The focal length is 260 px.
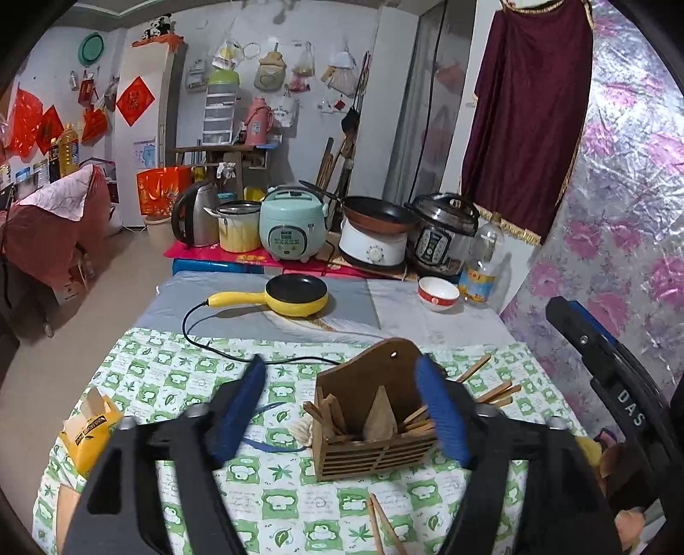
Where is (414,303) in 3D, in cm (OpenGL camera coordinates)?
(20.0, -3.5, -72.3)

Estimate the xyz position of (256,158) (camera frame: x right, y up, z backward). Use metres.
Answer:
(-0.649, 0.992, -1.709)

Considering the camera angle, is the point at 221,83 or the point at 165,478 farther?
the point at 221,83

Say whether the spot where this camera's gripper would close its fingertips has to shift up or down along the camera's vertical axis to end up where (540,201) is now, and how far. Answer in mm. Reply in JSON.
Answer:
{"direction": "up", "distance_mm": 273}

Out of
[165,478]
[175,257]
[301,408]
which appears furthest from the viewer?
[175,257]

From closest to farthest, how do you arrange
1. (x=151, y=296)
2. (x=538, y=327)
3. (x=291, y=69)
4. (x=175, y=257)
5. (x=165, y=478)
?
(x=165, y=478) → (x=538, y=327) → (x=175, y=257) → (x=151, y=296) → (x=291, y=69)

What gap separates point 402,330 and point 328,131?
198.5 cm

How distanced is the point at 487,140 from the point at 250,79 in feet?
6.250

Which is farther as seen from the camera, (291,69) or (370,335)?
(291,69)

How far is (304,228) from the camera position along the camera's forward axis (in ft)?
2.419

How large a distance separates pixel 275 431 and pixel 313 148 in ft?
7.270

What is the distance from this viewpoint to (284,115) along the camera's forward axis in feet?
5.651

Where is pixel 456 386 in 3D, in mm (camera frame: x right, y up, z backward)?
(43, -36, -89)

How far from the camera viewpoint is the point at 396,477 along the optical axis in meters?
0.288

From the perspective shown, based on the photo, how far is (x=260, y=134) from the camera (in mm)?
1580

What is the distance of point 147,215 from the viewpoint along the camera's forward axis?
1.449 meters

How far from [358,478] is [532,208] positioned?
775 mm

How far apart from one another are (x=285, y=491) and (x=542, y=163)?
0.926 meters

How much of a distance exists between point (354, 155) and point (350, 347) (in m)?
1.899

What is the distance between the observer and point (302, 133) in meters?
1.924

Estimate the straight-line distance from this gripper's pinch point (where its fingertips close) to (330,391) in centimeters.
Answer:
14.7

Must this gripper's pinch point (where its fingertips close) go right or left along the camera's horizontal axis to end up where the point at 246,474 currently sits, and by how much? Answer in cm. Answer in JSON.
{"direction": "left", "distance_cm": 12.4}

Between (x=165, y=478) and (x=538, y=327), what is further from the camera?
(x=538, y=327)

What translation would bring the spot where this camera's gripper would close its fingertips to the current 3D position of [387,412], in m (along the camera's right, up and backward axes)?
(0.044, -0.088, -0.113)

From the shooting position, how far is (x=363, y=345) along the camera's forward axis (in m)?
0.532

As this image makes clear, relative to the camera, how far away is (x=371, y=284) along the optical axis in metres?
0.787

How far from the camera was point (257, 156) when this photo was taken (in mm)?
1702
